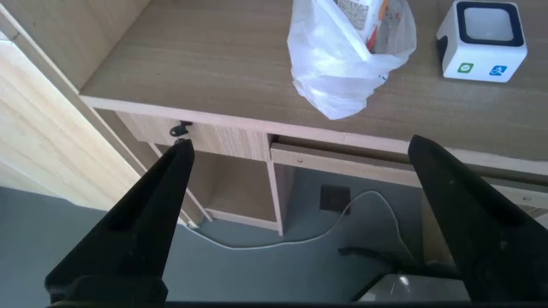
Is the separation between the surface at <96, 117> and the camera under 100 centimeters?
yes
What's the camera's distance to the scanner near <484, 38>?
40.0 centimeters
depth of the bag near <342, 60>
31.9 centimeters
Is the surface at <495, 204> or is the surface at <190, 236> the farther one from the camera?
the surface at <190, 236>
From this vantage point, how far off is the surface at <259, 251>?
101.0 centimeters
